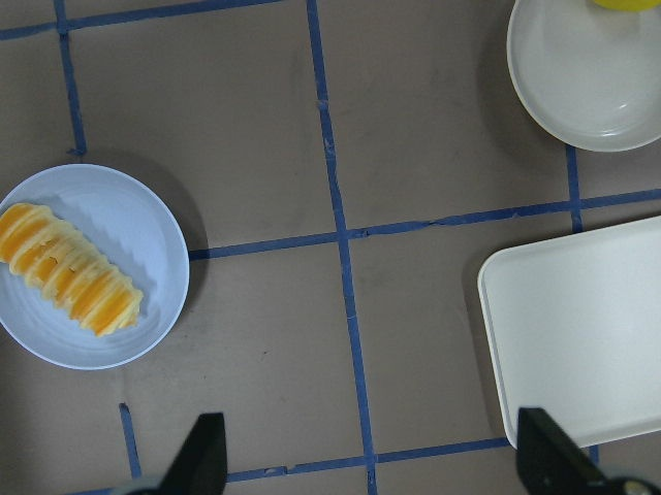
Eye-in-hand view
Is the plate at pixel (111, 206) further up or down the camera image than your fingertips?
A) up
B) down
A)
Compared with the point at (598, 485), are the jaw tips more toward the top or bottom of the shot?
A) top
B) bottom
A)
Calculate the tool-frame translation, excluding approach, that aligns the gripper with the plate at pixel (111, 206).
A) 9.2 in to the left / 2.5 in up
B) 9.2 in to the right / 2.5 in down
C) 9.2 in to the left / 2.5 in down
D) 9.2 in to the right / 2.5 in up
A)
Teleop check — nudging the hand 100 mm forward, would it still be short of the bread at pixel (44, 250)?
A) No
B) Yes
B)
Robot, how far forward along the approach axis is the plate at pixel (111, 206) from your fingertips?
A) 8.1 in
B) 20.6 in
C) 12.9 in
C)
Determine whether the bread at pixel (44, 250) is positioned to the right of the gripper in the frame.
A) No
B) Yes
A)
